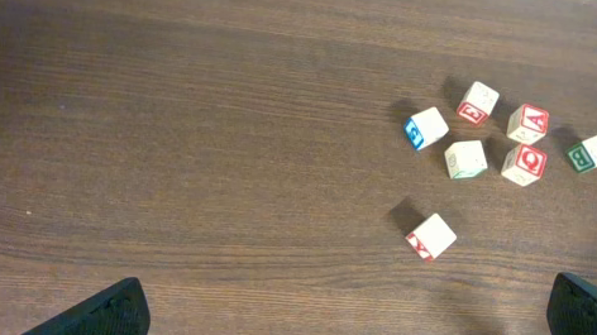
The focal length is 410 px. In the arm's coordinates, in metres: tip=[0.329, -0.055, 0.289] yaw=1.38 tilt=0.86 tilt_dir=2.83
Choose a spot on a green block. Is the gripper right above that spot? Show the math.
Green block: at (582, 161)
Where the gripper would land: (302, 317)
Error right in the image ≈ 0.299 m
Error up in the image ≈ 0.165 m
Image right, in the arm's axes = (cos(yaw), sin(yaw)) = (cos(1.38), sin(1.38)) = (0.190, 0.982)
Image up, in the arm's axes = (-sin(yaw), cos(yaw)) = (-0.982, 0.190)
Move = error right × image right + error up × image up = 0.299 × (0.190, 0.982) + 0.165 × (-0.982, 0.190) = (-0.105, 0.325) m
Target = tip + move = (0.329, -0.055) + (-0.105, 0.325) = (0.224, 0.270) m
Length of the move = √((-0.105)² + 0.325²) = 0.342 m
Lined up (within 0.02 m)? 0.342 ≥ 0.02, so no
